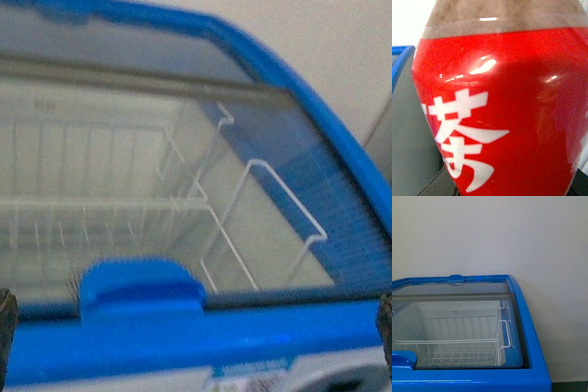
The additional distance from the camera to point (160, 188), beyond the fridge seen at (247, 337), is 51.5 centimeters.
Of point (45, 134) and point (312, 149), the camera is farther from point (45, 134).
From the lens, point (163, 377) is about 27.5 centimeters away.
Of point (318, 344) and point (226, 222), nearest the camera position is point (318, 344).
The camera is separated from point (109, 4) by 65.1 centimeters.
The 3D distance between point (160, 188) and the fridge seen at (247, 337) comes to 53.3 centimeters.
